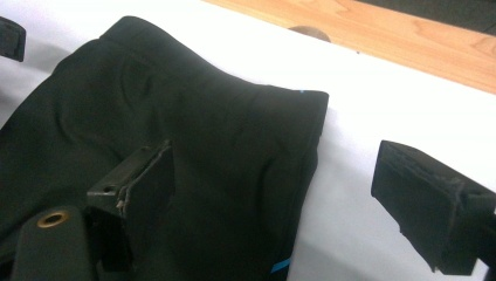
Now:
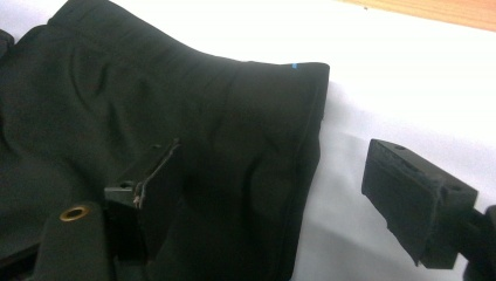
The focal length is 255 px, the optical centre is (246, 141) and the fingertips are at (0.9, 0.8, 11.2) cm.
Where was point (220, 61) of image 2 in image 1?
[244, 82]
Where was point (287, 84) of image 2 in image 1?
[295, 106]
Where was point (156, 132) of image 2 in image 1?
[188, 134]
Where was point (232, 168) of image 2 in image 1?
[250, 167]
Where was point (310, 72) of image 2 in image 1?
[313, 97]
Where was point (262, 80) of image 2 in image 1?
[275, 101]
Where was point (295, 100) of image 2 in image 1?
[301, 119]
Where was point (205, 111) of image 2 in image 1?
[230, 120]
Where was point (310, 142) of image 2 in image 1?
[311, 152]
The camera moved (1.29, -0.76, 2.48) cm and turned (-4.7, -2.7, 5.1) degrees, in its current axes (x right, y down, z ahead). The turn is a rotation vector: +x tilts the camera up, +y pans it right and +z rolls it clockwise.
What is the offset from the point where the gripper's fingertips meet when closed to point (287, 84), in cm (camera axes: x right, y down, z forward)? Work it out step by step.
Same point in image 1: (295, 106)
Lens distortion: small
With the camera's turn undone = (295, 106) rotated by (4.7, 2.7, -5.1) degrees = (304, 79)
Parallax in x = 304 - 287 = 17 px
Pixels from centre = 304 - 246 = 58 px
Depth = (focal length · move right - pixels from centre · move ahead) / parallax = (255 · 1.29 - 58 · 2.48) / 17 = (328.95 - 143.84) / 17 = 185.11 / 17 = 10.9 cm
Right of the camera = (x - centre x) · depth / focal length = (287 - 246) · 10.9 / 255 = 1.8 cm
Down from the camera = (y - centre y) · depth / focal length = (84 - 141) · 10.9 / 255 = -2.4 cm
Offset = (right, down, depth) - fingertips = (1.8, -2.4, 10.9) - (0.9, 0.8, 11.2) = (0.9, -3.2, -0.3) cm
Would the fingertips close on that exact spot? no
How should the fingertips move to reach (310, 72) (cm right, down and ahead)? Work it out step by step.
Same point in image 1: (313, 97)
Lens distortion: small
With the camera's turn undone = (313, 97) rotated by (4.7, 2.7, -5.1) degrees = (322, 68)
Parallax in x = 322 - 310 = 12 px
Pixels from centre = 322 - 246 = 76 px
Depth = (focal length · move right - pixels from centre · move ahead) / parallax = (255 · 1.29 - 76 · 2.48) / 12 = (328.95 - 188.48) / 12 = 140.47 / 12 = 11.7 cm
Right of the camera = (x - centre x) · depth / focal length = (310 - 246) · 11.7 / 255 = 2.9 cm
Down from the camera = (y - centre y) · depth / focal length = (72 - 141) · 11.7 / 255 = -3.2 cm
Offset = (right, down, depth) - fingertips = (2.9, -3.2, 11.7) - (0.9, 0.8, 11.2) = (2.0, -4.0, 0.5) cm
Would the fingertips close on that exact spot? no
